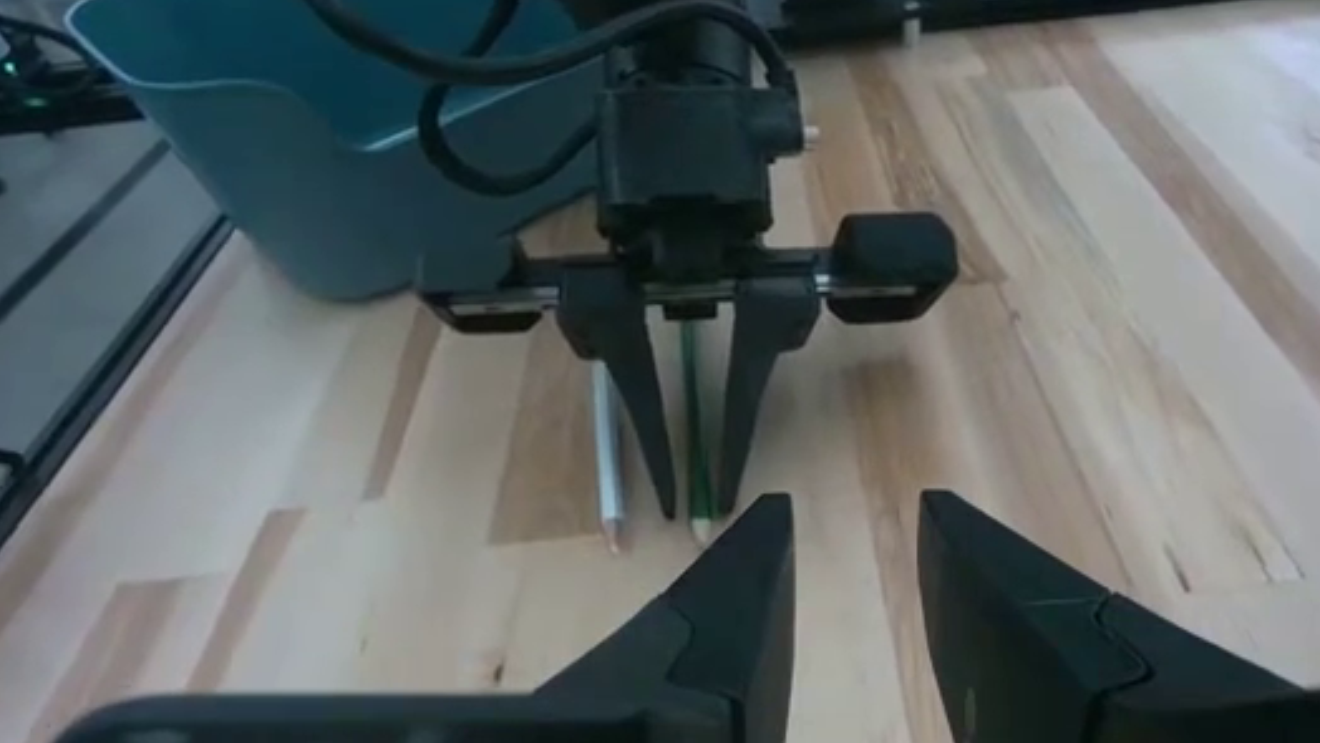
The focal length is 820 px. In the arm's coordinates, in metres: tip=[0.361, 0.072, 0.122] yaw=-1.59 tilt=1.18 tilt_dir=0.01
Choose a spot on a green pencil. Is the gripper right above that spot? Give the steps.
Green pencil: at (694, 436)
Where the gripper would land: below the image
Error right in the image ≈ -0.052 m
Error up in the image ≈ 0.146 m
Image right, in the arm's axes = (cos(yaw), sin(yaw)) = (cos(-1.59), sin(-1.59)) = (-0.019, -1.000)
Image up, in the arm's axes = (-sin(yaw), cos(yaw)) = (1.000, -0.019)
Move = error right × image right + error up × image up = -0.052 × (-0.019, -1.000) + 0.146 × (1.000, -0.019) = (0.147, 0.049) m
New position = tip + move = (0.361, 0.072) + (0.147, 0.049) = (0.508, 0.121) m
Length of the move = √(0.147² + 0.049²) = 0.155 m
Lined up (within 0.02 m)? 0.155 ≥ 0.02, so no
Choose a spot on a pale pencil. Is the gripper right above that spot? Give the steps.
Pale pencil: at (605, 457)
Where the gripper would land: below the image
Error right in the image ≈ -0.084 m
Error up in the image ≈ 0.137 m
Image right, in the arm's axes = (cos(yaw), sin(yaw)) = (cos(-1.59), sin(-1.59)) = (-0.019, -1.000)
Image up, in the arm's axes = (-sin(yaw), cos(yaw)) = (1.000, -0.019)
Move = error right × image right + error up × image up = -0.084 × (-0.019, -1.000) + 0.137 × (1.000, -0.019) = (0.139, 0.081) m
New position = tip + move = (0.361, 0.072) + (0.139, 0.081) = (0.500, 0.153) m
Length of the move = √(0.139² + 0.081²) = 0.161 m
Lined up (within 0.02 m)? 0.161 ≥ 0.02, so no
